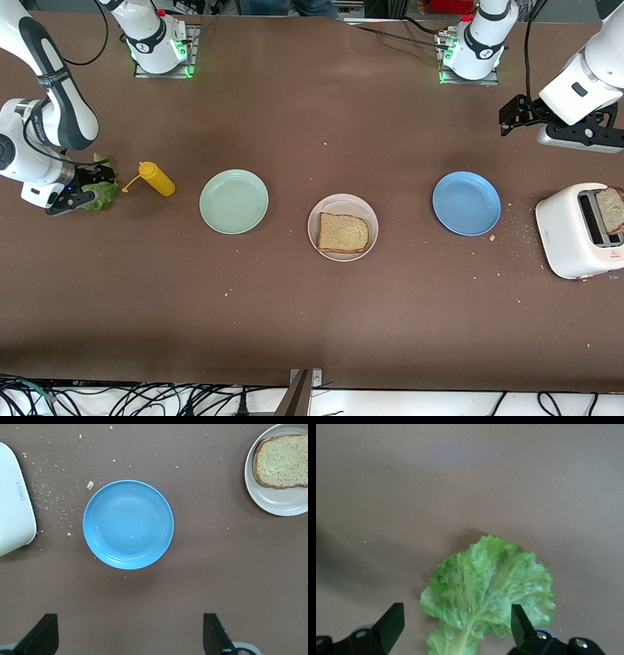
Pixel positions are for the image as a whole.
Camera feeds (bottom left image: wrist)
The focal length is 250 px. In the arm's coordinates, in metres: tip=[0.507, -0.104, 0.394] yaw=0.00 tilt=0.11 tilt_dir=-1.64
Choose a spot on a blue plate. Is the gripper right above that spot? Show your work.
Blue plate: at (127, 525)
Spot straight below the gripper: (144, 518)
Error right in the image ≈ -0.036 m
Error up in the image ≈ -0.015 m
Image right, in the arm's axes = (cos(yaw), sin(yaw)) = (cos(0.00), sin(0.00)) = (1.000, 0.000)
Image up, in the arm's axes = (-sin(yaw), cos(yaw)) = (0.000, 1.000)
Move = error right * image right + error up * image up = -0.036 * (1.000, 0.000) + (-0.015) * (0.000, 1.000) = (-0.036, -0.015) m
Target = tip + move = (0.507, -0.104) + (-0.036, -0.015) = (0.471, -0.119) m
Distance to move = sqrt((-0.036)^2 + (-0.015)^2) = 0.039 m
Lined up (within 0.02 m)? 0.039 >= 0.02, so no
